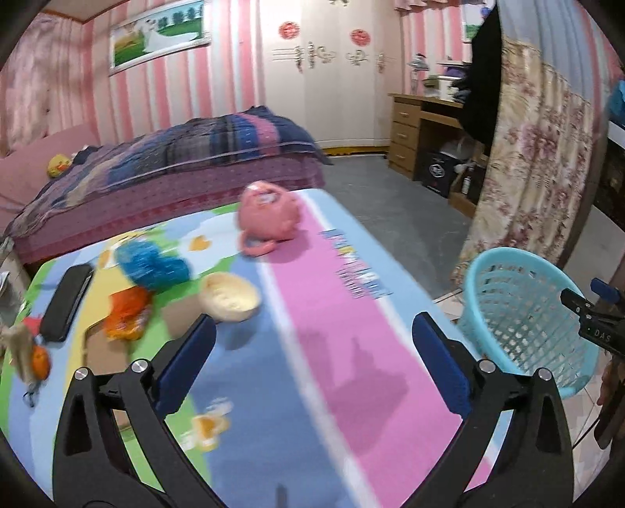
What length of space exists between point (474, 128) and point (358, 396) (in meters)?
1.441

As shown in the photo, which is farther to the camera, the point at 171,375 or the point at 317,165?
the point at 317,165

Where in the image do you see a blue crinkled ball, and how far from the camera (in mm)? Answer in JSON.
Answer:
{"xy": [150, 264], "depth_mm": 238}

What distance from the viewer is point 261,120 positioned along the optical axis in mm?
1219

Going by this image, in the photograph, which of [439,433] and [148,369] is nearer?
[148,369]

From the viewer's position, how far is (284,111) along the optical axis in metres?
2.075

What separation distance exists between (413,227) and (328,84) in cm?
174.0

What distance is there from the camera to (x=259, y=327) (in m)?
0.226

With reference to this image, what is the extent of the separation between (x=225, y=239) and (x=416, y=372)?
305 mm

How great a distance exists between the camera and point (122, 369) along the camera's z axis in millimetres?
167

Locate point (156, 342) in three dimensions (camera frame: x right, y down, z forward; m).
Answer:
(-0.166, 0.099, 0.203)

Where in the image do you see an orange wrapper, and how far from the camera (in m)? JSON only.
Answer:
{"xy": [127, 313], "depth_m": 0.207}

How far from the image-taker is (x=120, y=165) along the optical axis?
84.5cm

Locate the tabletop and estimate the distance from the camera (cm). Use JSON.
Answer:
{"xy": [352, 352], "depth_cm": 20.2}

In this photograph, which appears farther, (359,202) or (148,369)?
(359,202)

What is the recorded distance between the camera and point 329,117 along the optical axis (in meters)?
2.239

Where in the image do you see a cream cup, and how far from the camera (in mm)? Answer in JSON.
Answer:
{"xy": [229, 296], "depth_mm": 232}

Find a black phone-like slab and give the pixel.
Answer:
[66,303]

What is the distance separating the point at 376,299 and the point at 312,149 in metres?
0.895

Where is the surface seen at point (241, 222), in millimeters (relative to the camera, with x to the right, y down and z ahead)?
(-96, -35, 315)

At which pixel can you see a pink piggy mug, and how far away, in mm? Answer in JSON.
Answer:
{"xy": [270, 217], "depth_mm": 303}

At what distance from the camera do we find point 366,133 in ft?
8.002

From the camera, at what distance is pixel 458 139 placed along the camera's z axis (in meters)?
1.504
